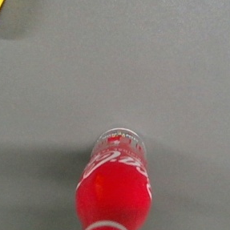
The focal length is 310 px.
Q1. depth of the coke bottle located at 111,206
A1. 0.164 metres.

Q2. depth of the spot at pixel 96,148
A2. 0.276 metres.

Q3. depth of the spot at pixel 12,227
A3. 0.329 metres.

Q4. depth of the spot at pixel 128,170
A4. 0.195 metres.

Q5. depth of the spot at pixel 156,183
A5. 0.315 metres.

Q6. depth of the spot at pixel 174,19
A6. 0.287 metres.

